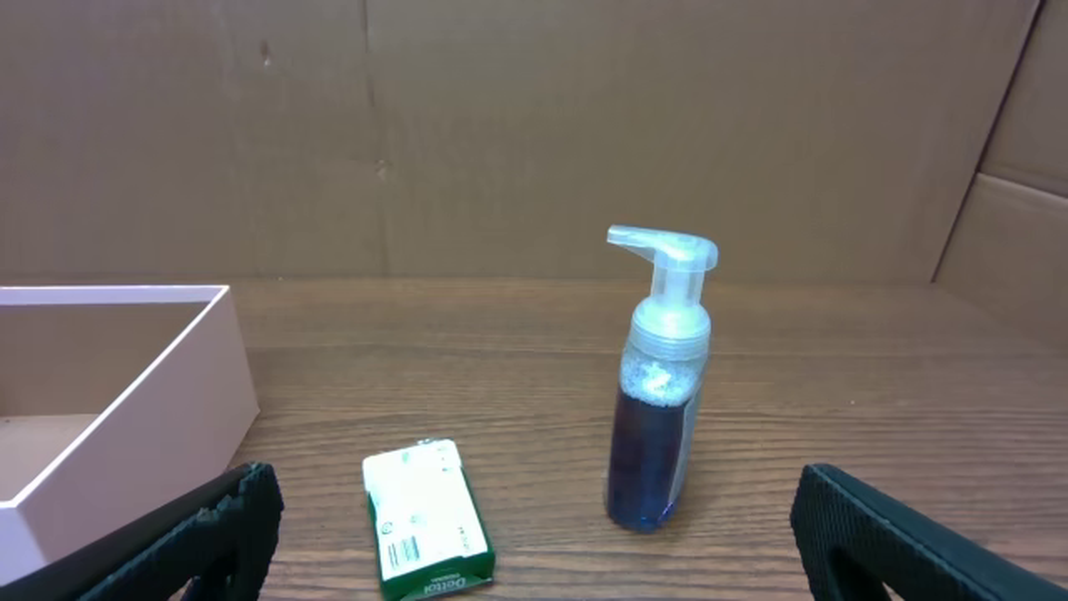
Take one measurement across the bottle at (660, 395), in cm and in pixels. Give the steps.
True size ≈ 17.0 cm
Edges: (660, 525), (662, 231)
Size in pixels = √((662 - 660)² + (525 - 231)²) = 294 px
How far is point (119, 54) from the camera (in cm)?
51.2
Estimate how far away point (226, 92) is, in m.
0.53
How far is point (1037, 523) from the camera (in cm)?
33.0
